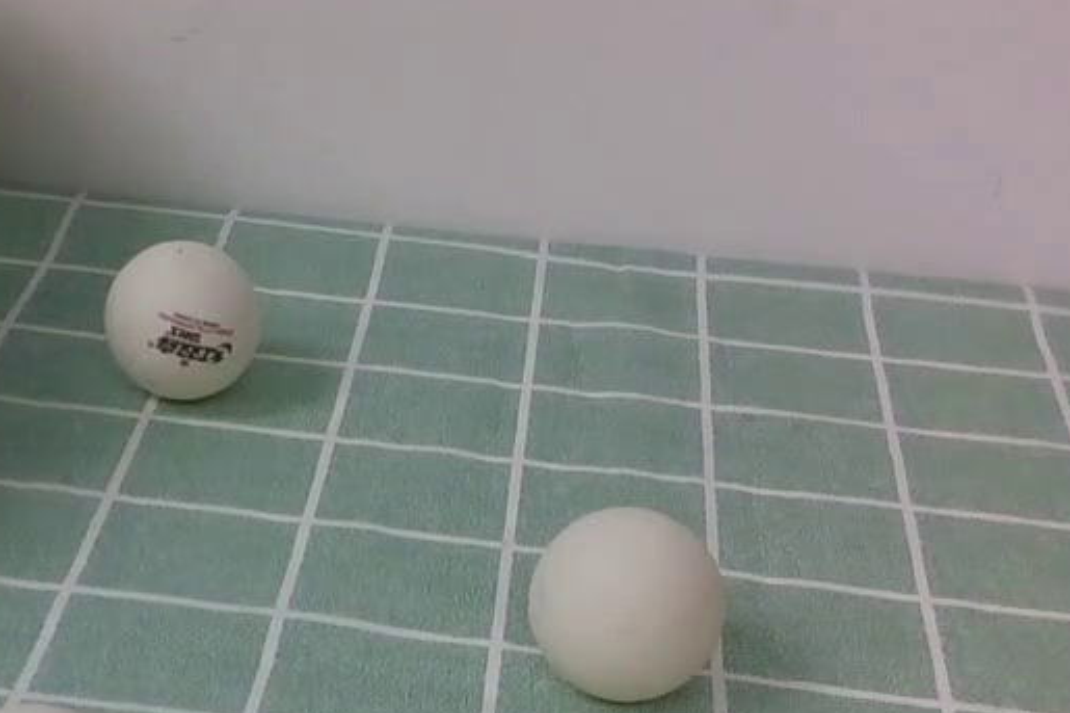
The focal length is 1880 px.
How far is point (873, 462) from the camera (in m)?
0.490
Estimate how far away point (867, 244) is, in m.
0.583
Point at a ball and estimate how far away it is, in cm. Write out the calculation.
Position in the image: (626, 583)
Endpoints: (531, 591), (722, 618)
Span in the image = sqrt((722 - 531)^2 + (618 - 591)^2) = 193 px
Real span ≈ 3.9 cm
Depth = focal length * real span / span in the image = 1880 * 3.9 / 193 = 38.0 cm
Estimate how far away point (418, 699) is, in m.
0.399
